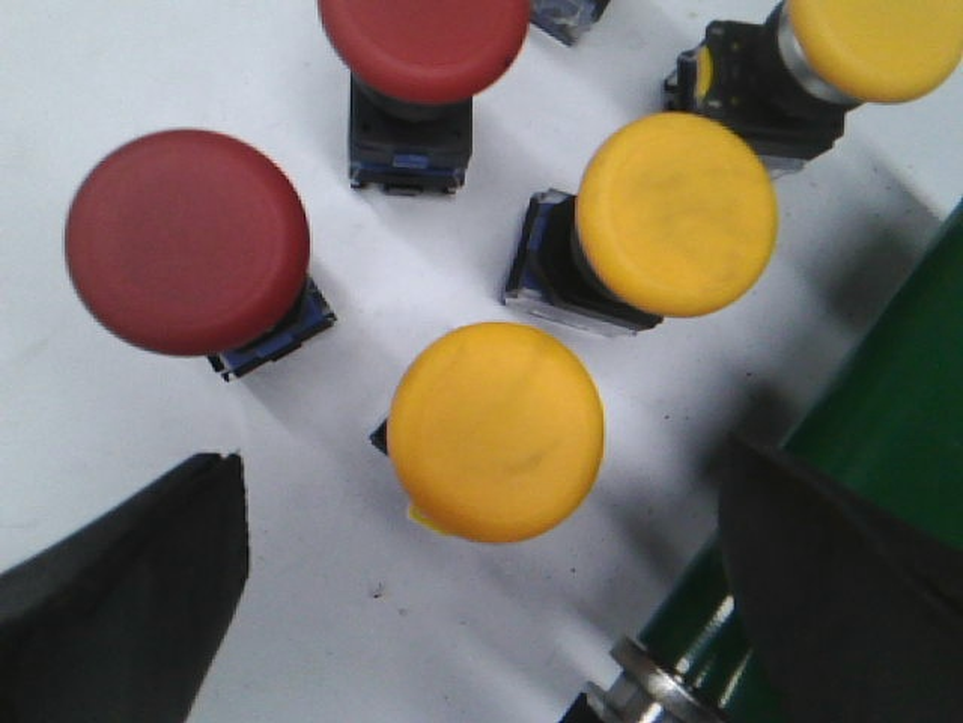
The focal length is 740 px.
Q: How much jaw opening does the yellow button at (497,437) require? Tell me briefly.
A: In reality, the yellow button at (497,437) is 3.8 cm wide.
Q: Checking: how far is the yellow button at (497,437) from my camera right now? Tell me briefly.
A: The yellow button at (497,437) has a depth from the camera of 12.7 cm.
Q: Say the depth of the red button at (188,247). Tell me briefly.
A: The camera is separated from the red button at (188,247) by 12.1 cm.
